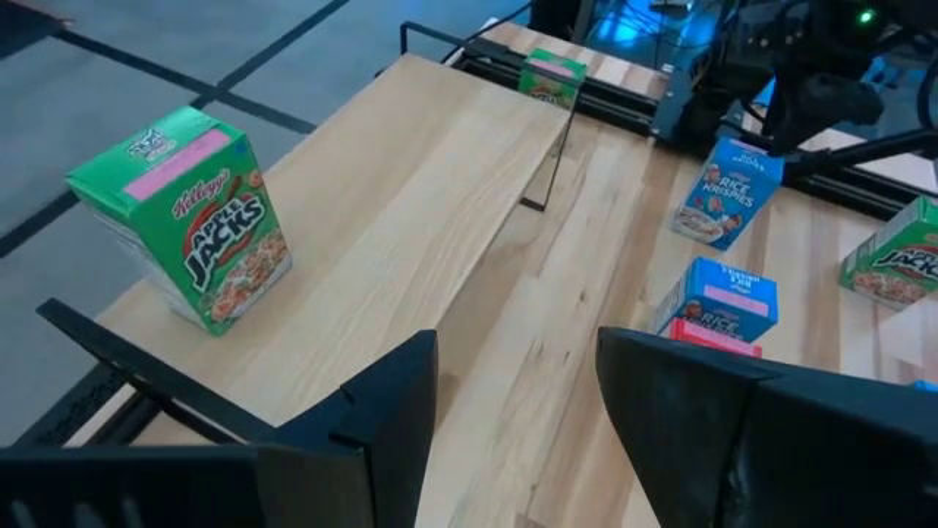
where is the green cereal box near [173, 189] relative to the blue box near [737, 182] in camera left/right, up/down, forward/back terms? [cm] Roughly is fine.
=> left by 44, then down by 6, then back by 31
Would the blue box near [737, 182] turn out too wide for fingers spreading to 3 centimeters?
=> Yep.
